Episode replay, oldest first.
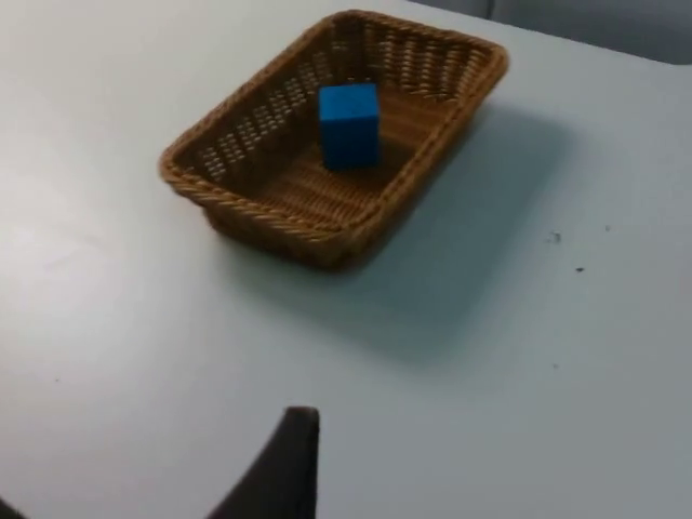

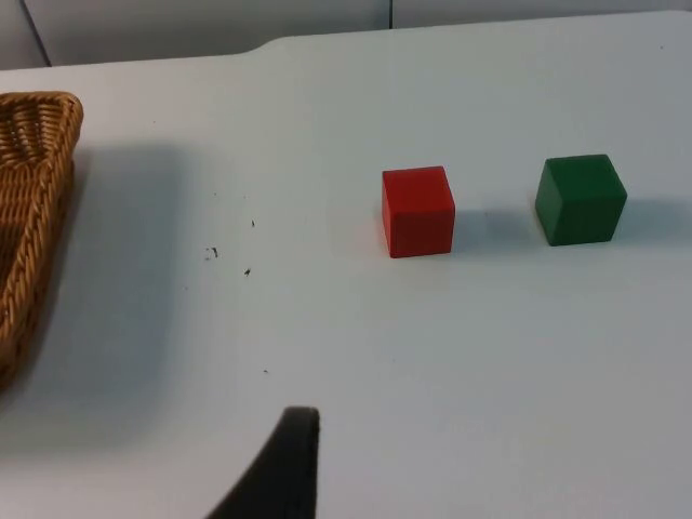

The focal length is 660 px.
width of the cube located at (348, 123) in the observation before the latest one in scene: 0.050 m.
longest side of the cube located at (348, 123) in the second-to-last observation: 0.072 m.
